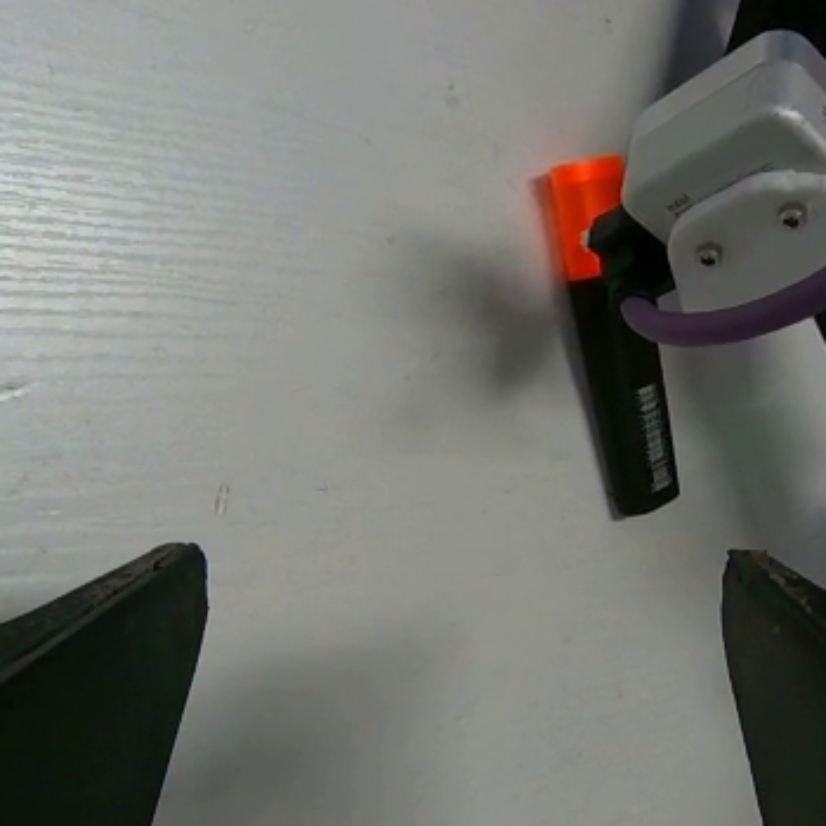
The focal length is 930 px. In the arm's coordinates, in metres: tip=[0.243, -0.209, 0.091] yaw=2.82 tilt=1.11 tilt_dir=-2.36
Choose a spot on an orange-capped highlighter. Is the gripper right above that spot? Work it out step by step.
Orange-capped highlighter: pixel (607, 248)
Spot straight below the gripper: (236, 548)
Gap right in the picture ≈ 0.057 m
Gap up in the picture ≈ 0.066 m
Picture right, in the arm's axes = (cos(yaw), sin(yaw)) = (cos(2.82), sin(2.82)) = (-0.949, 0.316)
Picture up, in the arm's axes = (-sin(yaw), cos(yaw)) = (-0.316, -0.949)
Move = gap right × picture right + gap up × picture up = 0.057 × (-0.949, 0.316) + 0.066 × (-0.316, -0.949) = (-0.075, -0.045) m
Target = tip + move = (0.243, -0.209) + (-0.075, -0.045) = (0.168, -0.254) m
Distance to move = √((-0.075)² + (-0.045)²) = 0.087 m
Lined up (within 0.02 m)? 0.087 ≥ 0.02, so no
